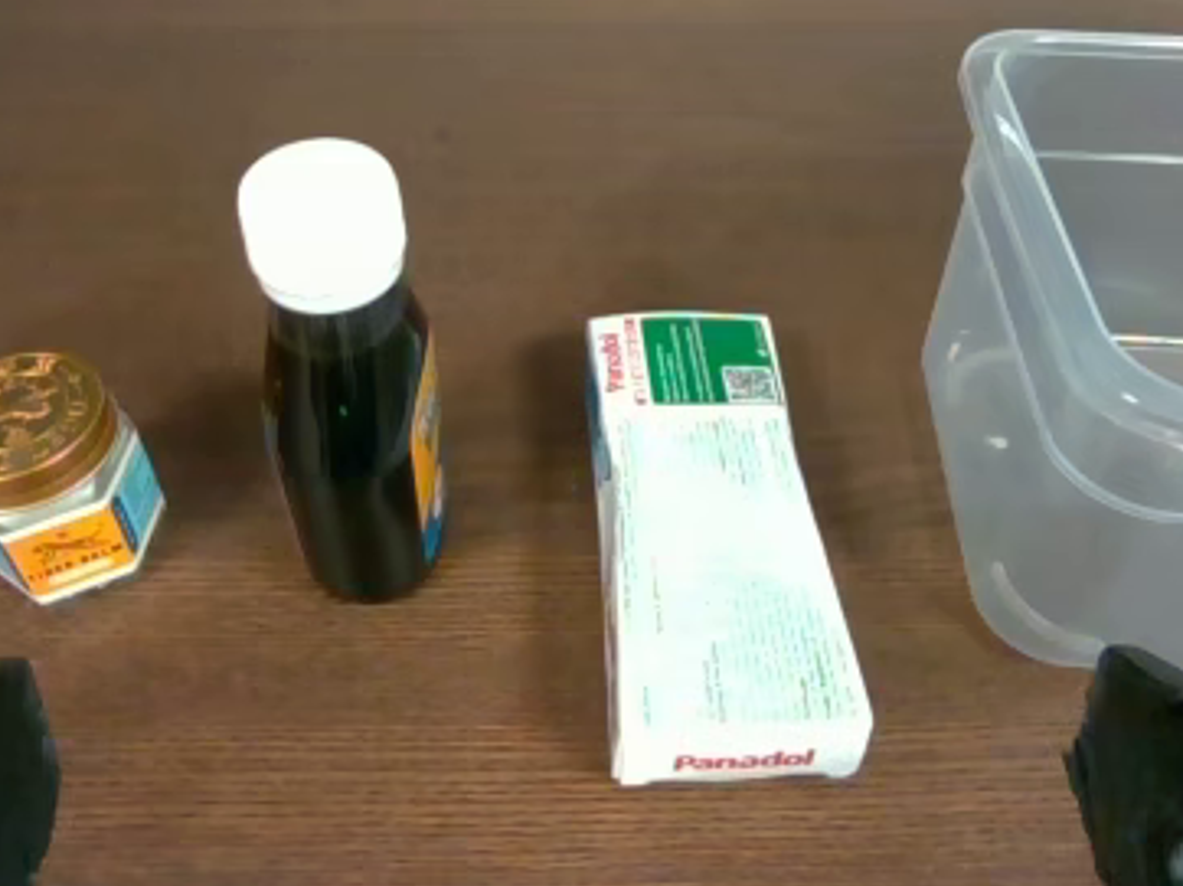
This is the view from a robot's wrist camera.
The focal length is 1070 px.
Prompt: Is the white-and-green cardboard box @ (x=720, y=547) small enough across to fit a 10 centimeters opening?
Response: Yes.

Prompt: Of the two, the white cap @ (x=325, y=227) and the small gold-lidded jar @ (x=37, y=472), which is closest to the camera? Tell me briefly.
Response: The white cap, by the look of it.

